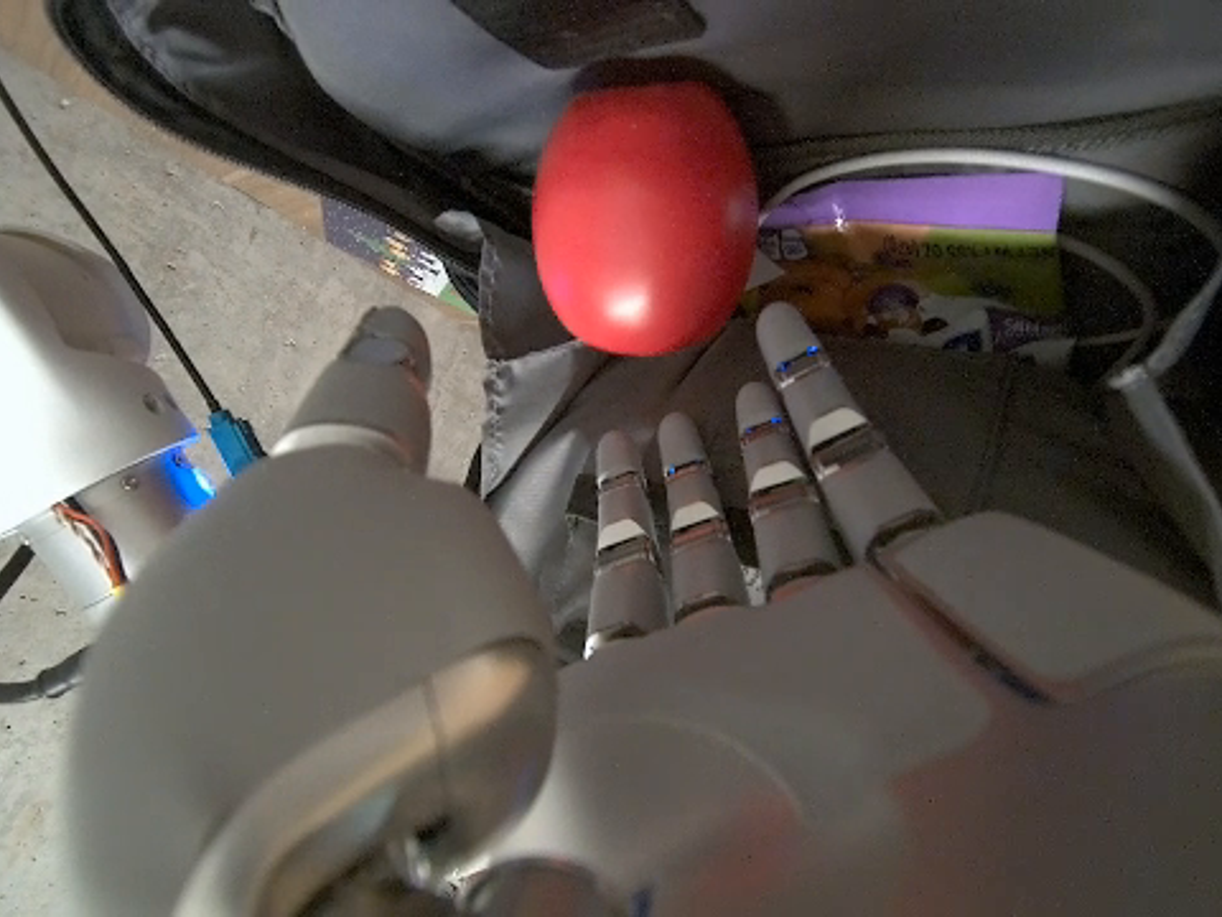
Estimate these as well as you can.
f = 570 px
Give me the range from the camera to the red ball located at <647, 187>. About 16.0cm.
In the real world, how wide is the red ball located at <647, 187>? About 6.9cm.
